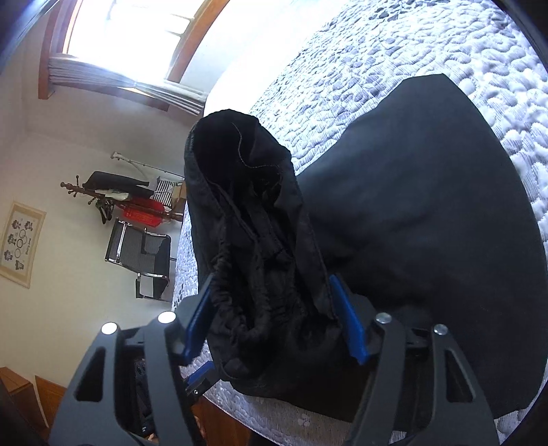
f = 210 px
Prompt: Point to the chair.
Response: (140,254)

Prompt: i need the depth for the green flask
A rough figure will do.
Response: The camera can't see the green flask from here.

Prompt: Find the depth of the spot at (433,208). A rough figure will do.
Response: 7 centimetres

